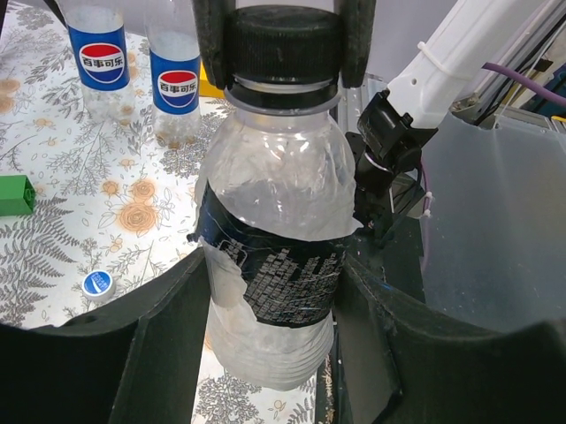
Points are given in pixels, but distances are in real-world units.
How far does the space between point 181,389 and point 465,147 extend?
702 millimetres

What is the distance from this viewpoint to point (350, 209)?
0.360 feet

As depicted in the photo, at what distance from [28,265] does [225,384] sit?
0.240 metres

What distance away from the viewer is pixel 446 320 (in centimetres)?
7.7

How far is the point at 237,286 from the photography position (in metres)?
0.120

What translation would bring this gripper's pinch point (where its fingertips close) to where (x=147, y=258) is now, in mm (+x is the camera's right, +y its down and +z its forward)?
(-145, 31, 244)

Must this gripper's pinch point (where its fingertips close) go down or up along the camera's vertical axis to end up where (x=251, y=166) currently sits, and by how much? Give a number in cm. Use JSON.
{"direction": "up", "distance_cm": 3.2}

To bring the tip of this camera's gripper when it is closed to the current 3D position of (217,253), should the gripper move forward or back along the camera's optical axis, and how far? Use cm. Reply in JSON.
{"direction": "back", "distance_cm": 3.5}

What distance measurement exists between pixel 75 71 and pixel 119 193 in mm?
250

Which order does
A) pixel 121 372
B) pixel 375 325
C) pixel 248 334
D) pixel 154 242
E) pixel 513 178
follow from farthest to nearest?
1. pixel 513 178
2. pixel 154 242
3. pixel 248 334
4. pixel 375 325
5. pixel 121 372

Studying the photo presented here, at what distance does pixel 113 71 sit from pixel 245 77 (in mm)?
407

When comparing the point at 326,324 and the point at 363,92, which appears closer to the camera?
the point at 326,324

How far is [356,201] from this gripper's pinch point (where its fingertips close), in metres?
0.370

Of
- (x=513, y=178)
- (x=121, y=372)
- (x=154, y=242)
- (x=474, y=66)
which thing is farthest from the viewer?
(x=513, y=178)

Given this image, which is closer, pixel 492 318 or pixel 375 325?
pixel 375 325

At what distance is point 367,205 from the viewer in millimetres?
498

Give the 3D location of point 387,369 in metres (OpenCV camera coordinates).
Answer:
(0.024, 0.034, 0.075)

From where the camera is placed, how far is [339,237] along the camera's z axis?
10.7 centimetres

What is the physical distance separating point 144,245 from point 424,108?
13.87 inches

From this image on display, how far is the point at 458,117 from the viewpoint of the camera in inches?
27.84

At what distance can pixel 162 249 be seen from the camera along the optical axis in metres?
0.404

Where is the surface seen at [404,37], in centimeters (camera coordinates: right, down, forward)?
(24.0, -33.1, 64.0)

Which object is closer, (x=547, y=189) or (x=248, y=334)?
(x=248, y=334)

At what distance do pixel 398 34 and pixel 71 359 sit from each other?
0.736 m

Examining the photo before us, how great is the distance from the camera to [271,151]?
0.096 meters

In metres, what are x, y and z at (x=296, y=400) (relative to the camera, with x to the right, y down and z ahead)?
(0.021, 0.186, 0.346)

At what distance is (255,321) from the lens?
0.410ft
